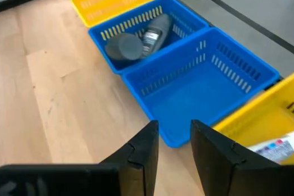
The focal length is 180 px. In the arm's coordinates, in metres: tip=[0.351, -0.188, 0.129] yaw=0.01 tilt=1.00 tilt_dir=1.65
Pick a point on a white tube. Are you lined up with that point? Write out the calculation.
White tube: pixel (279, 145)
Going straight down, the gripper lands at: (176, 177)
Error right in the image ≈ 0.113 m
Error up in the image ≈ 0.024 m
Image right, in the arm's axes = (cos(yaw), sin(yaw)) = (cos(0.01), sin(0.01)) = (1.000, 0.010)
Image up, in the arm's axes = (-sin(yaw), cos(yaw)) = (-0.010, 1.000)
Move = error right × image right + error up × image up = 0.113 × (1.000, 0.010) + 0.024 × (-0.010, 1.000) = (0.113, 0.025) m
Goal = tip + move = (0.351, -0.188) + (0.113, 0.025) = (0.464, -0.163) m
Distance to move = √(0.113² + 0.025²) = 0.116 m
Lined up (within 0.02 m)? 0.116 ≥ 0.02, so no
